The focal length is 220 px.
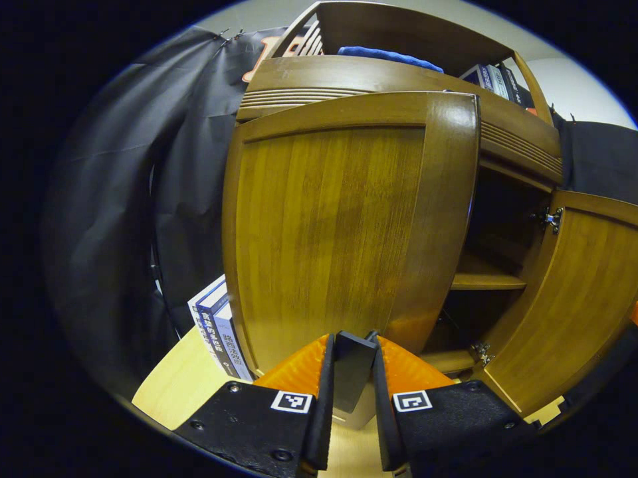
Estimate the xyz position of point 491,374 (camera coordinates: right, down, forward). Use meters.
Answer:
(0.368, 0.356, 0.259)

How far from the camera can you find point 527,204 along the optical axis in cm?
26.1

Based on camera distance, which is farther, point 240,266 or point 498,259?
point 498,259

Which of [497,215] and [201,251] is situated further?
[201,251]

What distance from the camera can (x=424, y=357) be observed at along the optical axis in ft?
1.290

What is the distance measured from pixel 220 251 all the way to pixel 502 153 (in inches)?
30.27

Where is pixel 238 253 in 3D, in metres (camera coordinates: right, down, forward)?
(-0.097, 0.019, 0.243)

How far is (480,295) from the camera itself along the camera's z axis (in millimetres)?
405

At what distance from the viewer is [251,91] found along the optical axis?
0.215 metres

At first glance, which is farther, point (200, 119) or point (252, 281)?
point (200, 119)

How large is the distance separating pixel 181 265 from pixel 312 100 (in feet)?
2.108

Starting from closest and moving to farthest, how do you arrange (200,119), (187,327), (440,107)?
1. (440,107)
2. (200,119)
3. (187,327)

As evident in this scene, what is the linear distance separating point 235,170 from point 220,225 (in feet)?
1.543

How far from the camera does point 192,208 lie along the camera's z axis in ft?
1.862

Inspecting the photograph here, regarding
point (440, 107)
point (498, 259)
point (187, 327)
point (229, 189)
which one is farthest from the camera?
point (187, 327)

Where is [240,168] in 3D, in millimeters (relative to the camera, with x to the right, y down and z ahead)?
(-90, -88, 217)

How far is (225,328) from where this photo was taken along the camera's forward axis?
0.330 m

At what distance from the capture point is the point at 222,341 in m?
0.346

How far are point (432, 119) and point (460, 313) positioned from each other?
60.7cm

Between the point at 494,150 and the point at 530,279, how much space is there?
0.928ft

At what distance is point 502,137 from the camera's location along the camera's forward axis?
180 mm

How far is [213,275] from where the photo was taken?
2.181 ft

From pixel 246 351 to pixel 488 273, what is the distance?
1.581 feet
